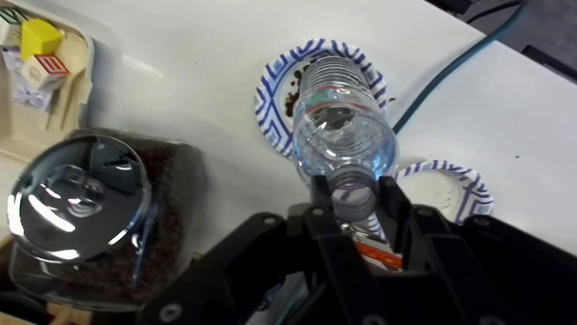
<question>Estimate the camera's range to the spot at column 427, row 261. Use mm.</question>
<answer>I'd estimate 99mm.</answer>
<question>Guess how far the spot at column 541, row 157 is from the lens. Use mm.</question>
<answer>Roughly 413mm.</answer>
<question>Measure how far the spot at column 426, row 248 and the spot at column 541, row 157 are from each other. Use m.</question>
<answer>0.416m or so.</answer>
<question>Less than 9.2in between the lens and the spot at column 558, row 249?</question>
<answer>yep</answer>
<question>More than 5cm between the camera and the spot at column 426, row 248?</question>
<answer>yep</answer>
